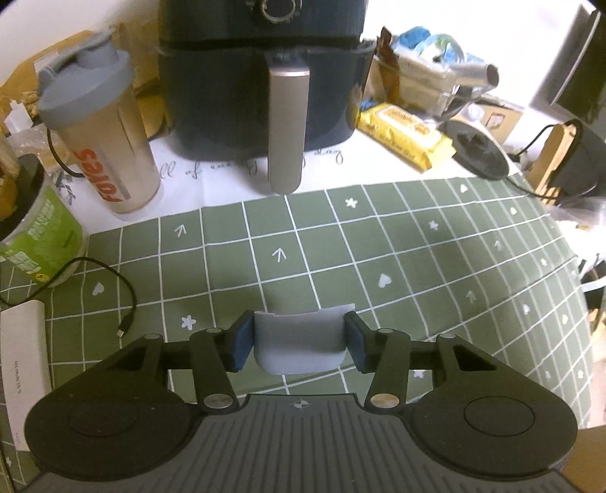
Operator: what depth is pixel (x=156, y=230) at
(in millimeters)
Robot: Roughly 278 mm.
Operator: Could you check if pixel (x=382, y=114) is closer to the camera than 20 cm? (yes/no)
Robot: no
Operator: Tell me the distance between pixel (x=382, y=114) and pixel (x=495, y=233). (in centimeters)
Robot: ~23.9 cm
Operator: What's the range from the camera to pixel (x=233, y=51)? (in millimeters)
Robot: 204 mm, roughly.
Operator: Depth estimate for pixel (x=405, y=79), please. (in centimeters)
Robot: The camera is 34.1 cm from pixel (x=405, y=79).
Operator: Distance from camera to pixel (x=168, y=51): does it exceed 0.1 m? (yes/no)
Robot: yes
